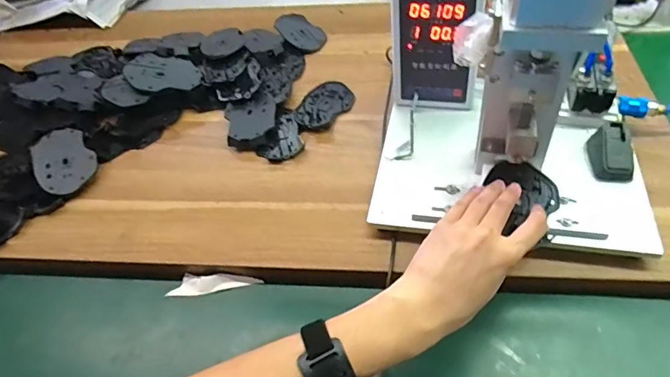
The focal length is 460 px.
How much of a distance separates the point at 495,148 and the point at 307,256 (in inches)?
9.58

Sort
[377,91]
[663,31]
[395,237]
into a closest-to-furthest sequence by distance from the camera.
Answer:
[395,237] < [377,91] < [663,31]

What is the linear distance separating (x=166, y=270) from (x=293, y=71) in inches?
15.29

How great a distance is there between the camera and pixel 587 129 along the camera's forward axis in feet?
1.830

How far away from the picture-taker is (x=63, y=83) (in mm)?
773

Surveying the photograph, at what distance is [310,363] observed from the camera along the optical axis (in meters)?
0.349

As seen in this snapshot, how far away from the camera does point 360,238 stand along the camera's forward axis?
0.535 m

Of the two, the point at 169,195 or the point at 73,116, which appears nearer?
the point at 169,195

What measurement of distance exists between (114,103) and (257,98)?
209mm

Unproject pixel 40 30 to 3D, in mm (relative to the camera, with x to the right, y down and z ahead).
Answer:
(-589, -318, 941)

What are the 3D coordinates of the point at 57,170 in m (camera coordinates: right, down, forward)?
(-0.367, -0.024, 0.628)

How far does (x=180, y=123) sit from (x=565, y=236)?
54.9cm

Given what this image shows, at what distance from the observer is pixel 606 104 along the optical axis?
542 mm

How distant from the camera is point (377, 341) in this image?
36.5 centimetres

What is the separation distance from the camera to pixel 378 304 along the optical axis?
381mm

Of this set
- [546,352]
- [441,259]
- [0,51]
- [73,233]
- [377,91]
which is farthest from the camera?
[0,51]

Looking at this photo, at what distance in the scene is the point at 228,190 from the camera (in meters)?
0.620

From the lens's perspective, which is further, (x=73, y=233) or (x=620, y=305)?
(x=73, y=233)

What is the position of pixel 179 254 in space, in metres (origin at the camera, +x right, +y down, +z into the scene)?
(-0.182, 0.078, 0.552)

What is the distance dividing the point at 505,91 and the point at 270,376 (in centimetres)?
32.3

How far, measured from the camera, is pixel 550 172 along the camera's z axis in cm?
50.9

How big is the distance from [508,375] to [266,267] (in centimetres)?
27.9

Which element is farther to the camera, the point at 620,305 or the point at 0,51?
the point at 0,51
